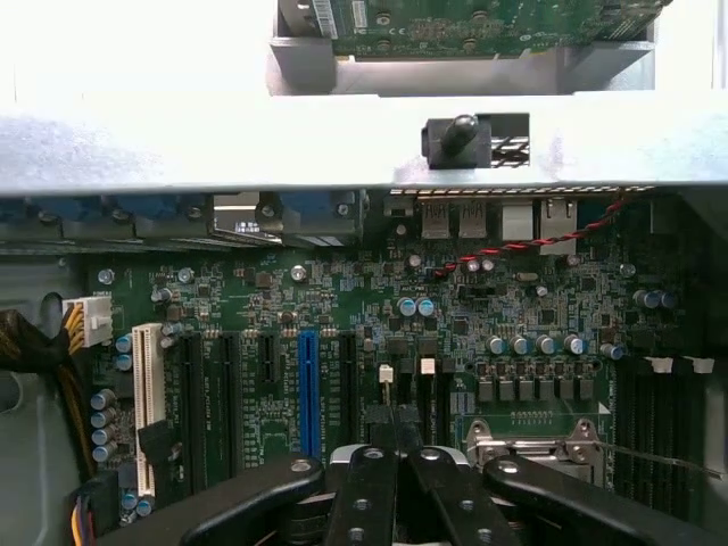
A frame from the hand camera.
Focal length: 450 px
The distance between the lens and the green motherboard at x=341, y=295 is 24 cm.
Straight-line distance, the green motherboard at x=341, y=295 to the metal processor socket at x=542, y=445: 13 cm.
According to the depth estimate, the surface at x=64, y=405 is 23 cm from the camera.
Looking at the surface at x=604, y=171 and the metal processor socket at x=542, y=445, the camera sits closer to the surface at x=604, y=171.
